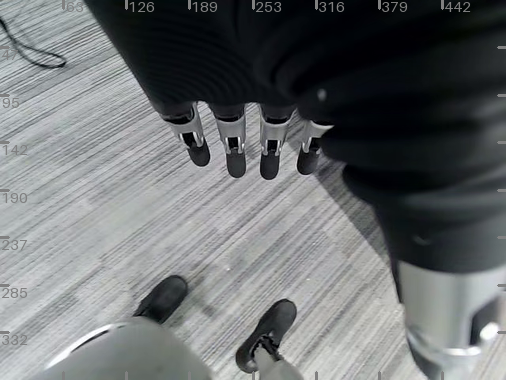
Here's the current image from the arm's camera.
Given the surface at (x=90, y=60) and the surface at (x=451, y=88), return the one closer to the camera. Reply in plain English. The surface at (x=451, y=88) is the nearer one.
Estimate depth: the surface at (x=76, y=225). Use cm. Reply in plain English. I'd say 55.1cm.
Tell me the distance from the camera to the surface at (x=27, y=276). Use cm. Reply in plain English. Close to 51.6cm.
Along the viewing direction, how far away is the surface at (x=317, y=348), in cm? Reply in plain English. Close to 62.8cm.
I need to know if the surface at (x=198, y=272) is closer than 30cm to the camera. nope
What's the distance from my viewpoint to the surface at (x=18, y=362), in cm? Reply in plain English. The depth is 49.0cm.
